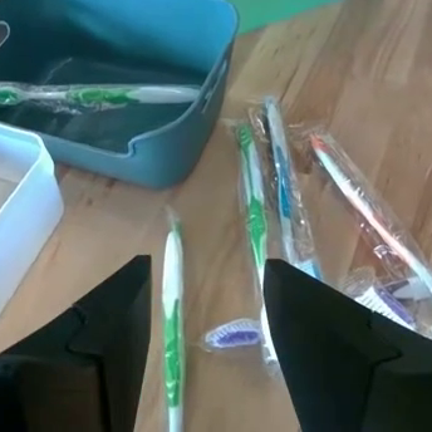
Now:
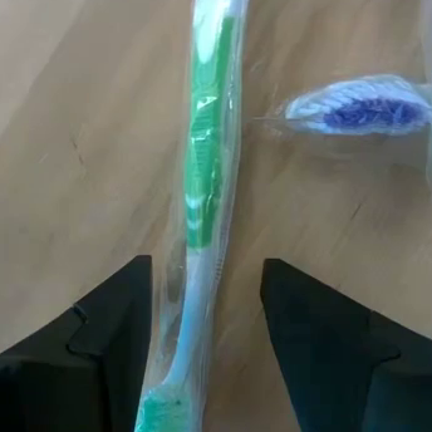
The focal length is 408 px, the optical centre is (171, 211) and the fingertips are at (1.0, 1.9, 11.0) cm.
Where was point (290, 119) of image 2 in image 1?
[206, 342]
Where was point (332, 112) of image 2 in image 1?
[221, 338]
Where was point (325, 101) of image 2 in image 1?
[218, 334]
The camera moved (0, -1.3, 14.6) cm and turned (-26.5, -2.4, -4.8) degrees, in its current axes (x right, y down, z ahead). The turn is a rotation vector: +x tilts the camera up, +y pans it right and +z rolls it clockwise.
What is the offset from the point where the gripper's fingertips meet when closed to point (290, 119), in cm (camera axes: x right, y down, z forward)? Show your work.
Match in image 1: (206, 342)
Lens distortion: small
Without the rotation = (206, 342) rotated by (26.5, 2.4, 4.8) degrees = (219, 152)
Parallax in x = 219 - 290 = -71 px
Pixels from centre = 219 - 171 = 48 px
Depth = (focal length × move right - pixels from centre × move ahead) / parallax = (408 × 0 - 48 × 14.6) / (-71) = (0 - 700.8) / (-71) = -700.8 / (-71) = 9.9 cm
Right of the camera = (x - centre x) × depth / focal length = (290 - 171) × 9.9 / 408 = 2.9 cm
Down from the camera = (y - centre y) × depth / focal length = (119 - 211) × 9.9 / 408 = -2.2 cm
From the fingertips = (right, down, depth) - fingertips = (2.9, -2.2, 9.9) - (1.0, 1.9, 11.0) = (1.9, -4.1, -1.1) cm
Between the fingers? no
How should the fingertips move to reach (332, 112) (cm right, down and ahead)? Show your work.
Match in image 1: (221, 338)
Lens distortion: small
Without the rotation = (221, 338) rotated by (26.5, 2.4, 4.8) degrees = (234, 150)
Parallax in x = 234 - 332 = -98 px
Pixels from centre = 234 - 171 = 63 px
Depth = (focal length × move right - pixels from centre × move ahead) / parallax = (408 × 0 - 63 × 14.6) / (-98) = (0 - 919.8) / (-98) = -919.8 / (-98) = 9.4 cm
Right of the camera = (x - centre x) × depth / focal length = (332 - 171) × 9.4 / 408 = 3.7 cm
Down from the camera = (y - centre y) × depth / focal length = (112 - 211) × 9.4 / 408 = -2.3 cm
From the fingertips = (right, down, depth) - fingertips = (3.7, -2.3, 9.4) - (1.0, 1.9, 11.0) = (2.7, -4.2, -1.6) cm
Between the fingers? no
